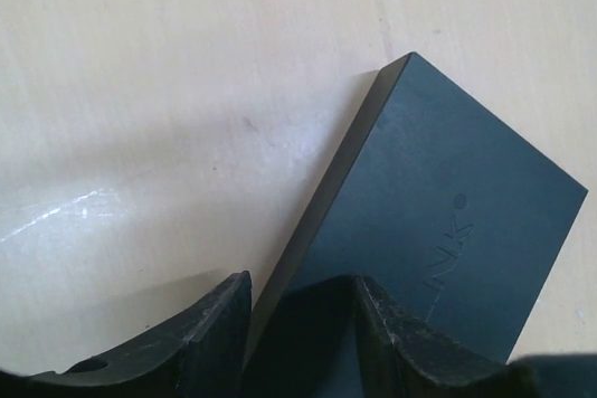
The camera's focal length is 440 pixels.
### side-to-side offset of the switch at (449, 216) from fingertips
Right by 5.3 centimetres.

### How far forward until the jaws are level with the switch at (449, 216)?
2.2 centimetres.

